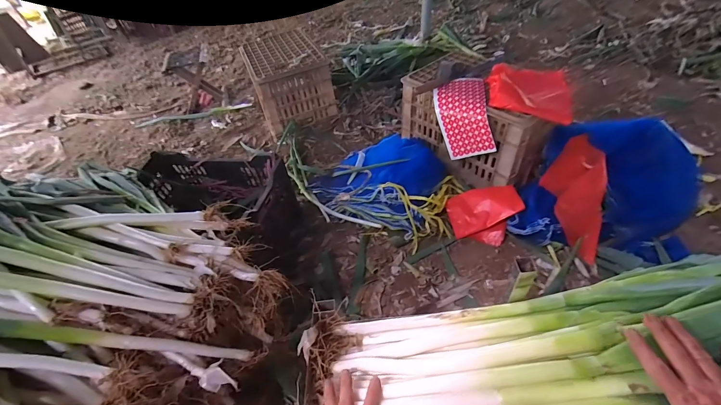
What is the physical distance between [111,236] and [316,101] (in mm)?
996

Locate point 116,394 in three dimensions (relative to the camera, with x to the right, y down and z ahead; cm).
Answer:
(-38.2, 30.1, 50.1)

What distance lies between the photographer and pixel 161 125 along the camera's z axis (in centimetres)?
170.0

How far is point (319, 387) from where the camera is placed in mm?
503

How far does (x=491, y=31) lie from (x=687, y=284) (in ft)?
6.980

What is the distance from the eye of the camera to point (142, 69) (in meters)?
2.228

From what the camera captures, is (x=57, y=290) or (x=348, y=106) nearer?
(x=57, y=290)

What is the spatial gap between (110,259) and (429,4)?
1.907 meters

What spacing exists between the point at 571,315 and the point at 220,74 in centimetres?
223.4

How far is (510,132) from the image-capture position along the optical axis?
0.952 m

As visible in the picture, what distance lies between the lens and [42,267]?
0.581m

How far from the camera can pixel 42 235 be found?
2.087ft

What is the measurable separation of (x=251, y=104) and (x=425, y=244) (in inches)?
49.60

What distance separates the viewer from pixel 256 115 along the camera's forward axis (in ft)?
5.367

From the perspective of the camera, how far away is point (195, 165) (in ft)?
3.499

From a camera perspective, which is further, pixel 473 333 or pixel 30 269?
pixel 30 269

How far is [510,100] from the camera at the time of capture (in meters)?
0.932

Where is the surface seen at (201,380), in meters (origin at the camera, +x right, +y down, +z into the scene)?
(-0.285, 0.320, 0.576)

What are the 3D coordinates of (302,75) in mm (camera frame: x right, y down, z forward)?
(-246, -543, 1372)

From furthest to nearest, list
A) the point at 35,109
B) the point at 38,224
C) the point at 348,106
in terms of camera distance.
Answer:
the point at 35,109 > the point at 348,106 > the point at 38,224

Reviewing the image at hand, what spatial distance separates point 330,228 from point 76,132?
1656 millimetres

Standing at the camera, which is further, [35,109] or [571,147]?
[35,109]

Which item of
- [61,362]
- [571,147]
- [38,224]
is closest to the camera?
[61,362]
